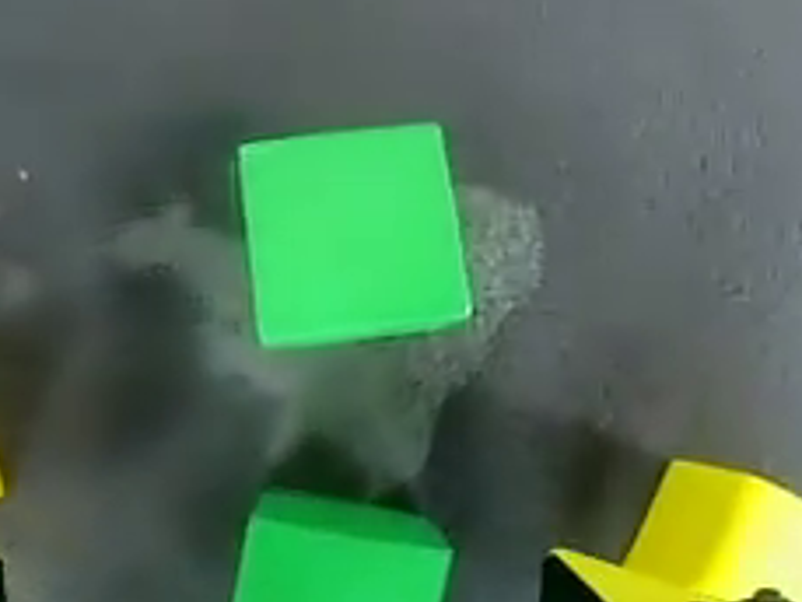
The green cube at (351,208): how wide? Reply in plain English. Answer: 2.8 cm, roughly.
